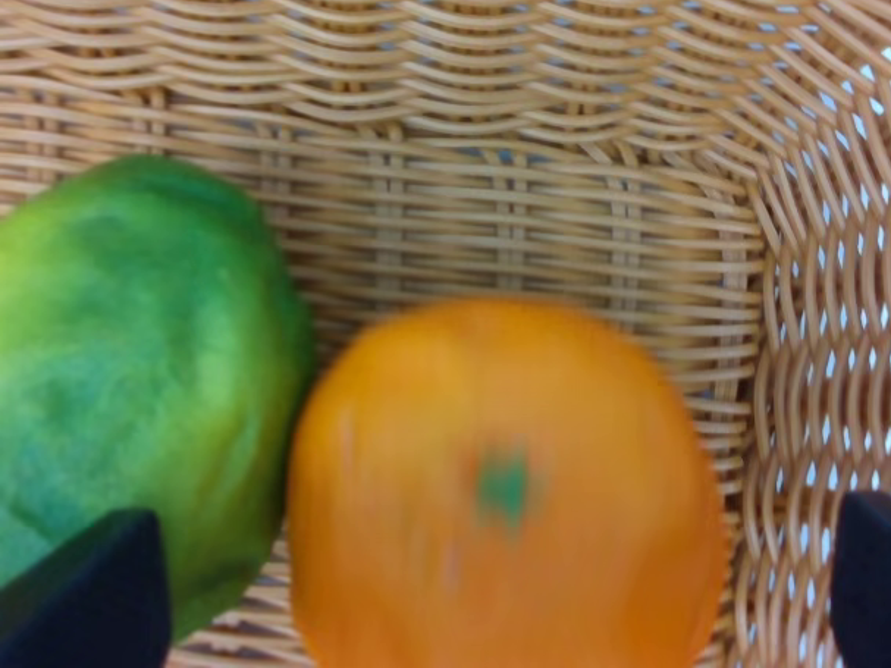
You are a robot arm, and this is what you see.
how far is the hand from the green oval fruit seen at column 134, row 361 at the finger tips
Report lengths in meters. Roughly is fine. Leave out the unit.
0.06
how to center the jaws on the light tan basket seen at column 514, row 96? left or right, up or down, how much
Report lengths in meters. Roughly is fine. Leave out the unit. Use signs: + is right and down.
(0.01, -0.05)
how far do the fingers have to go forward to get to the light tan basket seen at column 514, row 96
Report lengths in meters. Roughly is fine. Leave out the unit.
0.09
